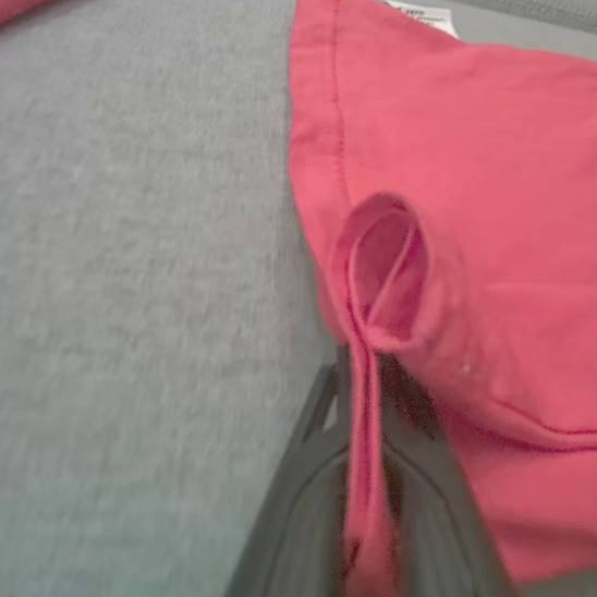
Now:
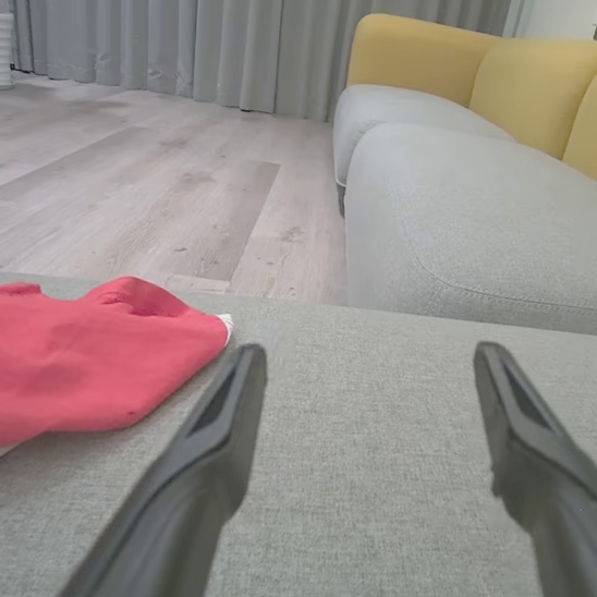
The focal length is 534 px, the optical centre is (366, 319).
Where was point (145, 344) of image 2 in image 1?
out of view
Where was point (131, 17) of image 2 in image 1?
out of view
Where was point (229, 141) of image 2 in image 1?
out of view
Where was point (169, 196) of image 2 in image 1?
out of view
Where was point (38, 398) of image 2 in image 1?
out of view
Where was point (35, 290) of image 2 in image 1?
out of view
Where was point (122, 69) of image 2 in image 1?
out of view
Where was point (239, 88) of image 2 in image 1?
out of view
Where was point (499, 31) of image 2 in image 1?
out of view
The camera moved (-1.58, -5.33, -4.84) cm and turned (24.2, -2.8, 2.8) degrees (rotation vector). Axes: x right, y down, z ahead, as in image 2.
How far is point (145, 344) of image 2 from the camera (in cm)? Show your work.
In image 1: out of view, so can't triangulate
Depth by eye ≈ 25.7 cm
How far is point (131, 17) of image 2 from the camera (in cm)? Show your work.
In image 1: out of view, so can't triangulate
Depth by eye ≈ 317.7 cm
